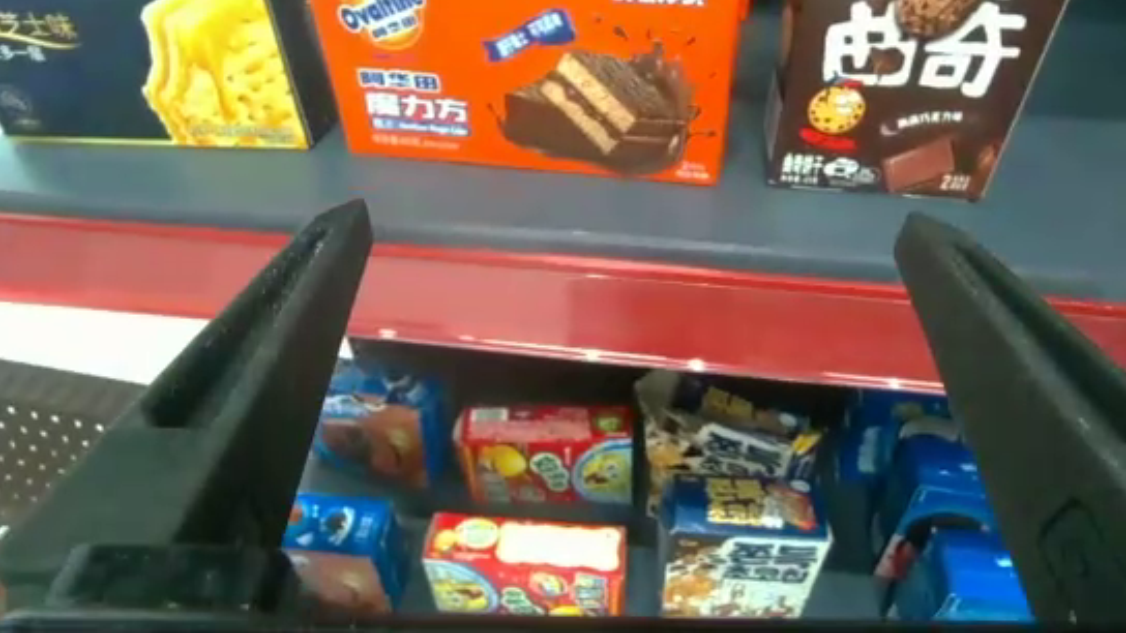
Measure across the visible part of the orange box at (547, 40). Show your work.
True size: about 17.1 cm
Edges: (318, 20), (731, 56)
Size in the image = sqrt((731 - 318)^2 + (56 - 20)^2) = 415 px
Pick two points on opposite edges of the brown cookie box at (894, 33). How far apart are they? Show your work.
True size: about 9.4 cm
Edges: (784, 25), (1047, 45)
Size in the image = sqrt((1047 - 784)^2 + (45 - 25)^2) = 264 px
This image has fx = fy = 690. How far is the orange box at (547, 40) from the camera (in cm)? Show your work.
Distance = focal length * true size / size in the image = 690 * 17.1 / 415 = 28.4 cm
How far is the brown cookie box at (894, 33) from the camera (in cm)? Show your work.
Distance = focal length * true size / size in the image = 690 * 9.4 / 264 = 24.6 cm
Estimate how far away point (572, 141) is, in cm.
29.8
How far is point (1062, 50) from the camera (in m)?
0.413
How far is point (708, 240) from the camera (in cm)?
27.3
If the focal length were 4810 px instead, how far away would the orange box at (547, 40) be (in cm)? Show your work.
Distance = focal length * true size / size in the image = 4810 * 17.1 / 415 = 198.2 cm
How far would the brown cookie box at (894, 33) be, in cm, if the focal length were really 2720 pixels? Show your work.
Distance = focal length * true size / size in the image = 2720 * 9.4 / 264 = 96.8 cm
